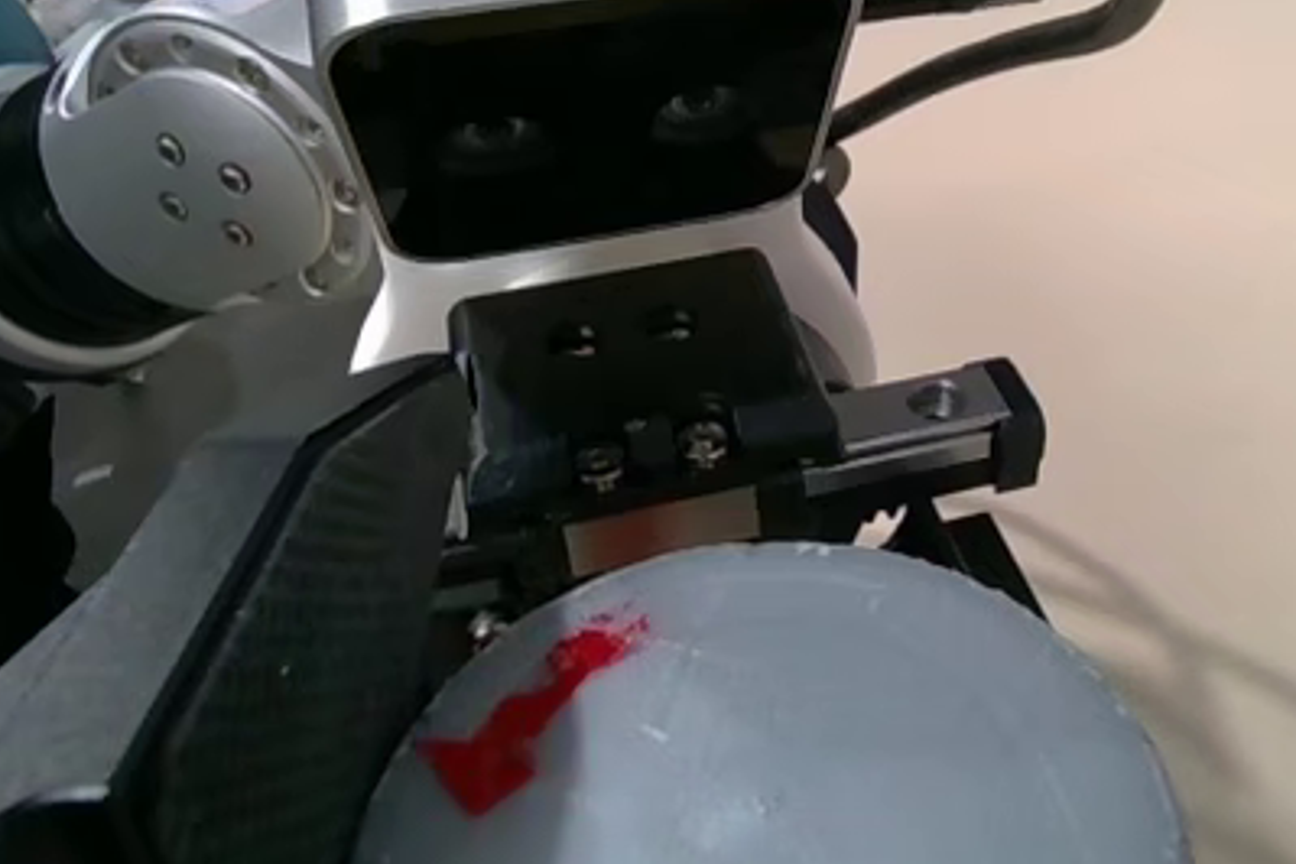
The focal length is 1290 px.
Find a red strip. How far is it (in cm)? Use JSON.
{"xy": [482, 771], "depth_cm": 7.5}
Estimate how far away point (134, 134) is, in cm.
21.3
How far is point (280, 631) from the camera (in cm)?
6.5
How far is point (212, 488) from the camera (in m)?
0.069
